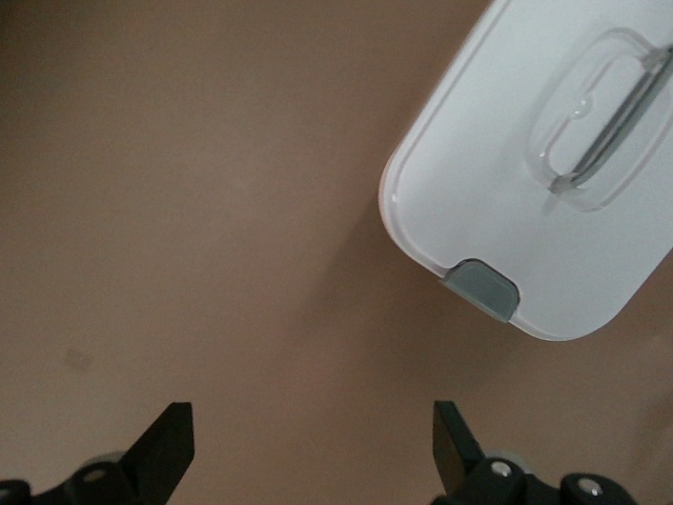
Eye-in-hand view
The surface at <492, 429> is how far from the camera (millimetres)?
Close to 541mm.

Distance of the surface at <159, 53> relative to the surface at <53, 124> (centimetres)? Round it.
Around 13cm, point to point.

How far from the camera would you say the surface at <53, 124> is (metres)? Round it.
Somewhere near 0.42m.

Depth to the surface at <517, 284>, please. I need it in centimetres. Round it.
Estimated at 34cm.

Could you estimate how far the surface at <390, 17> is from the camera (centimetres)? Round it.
Its depth is about 42cm.

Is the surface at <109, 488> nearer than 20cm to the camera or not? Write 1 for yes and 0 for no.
1

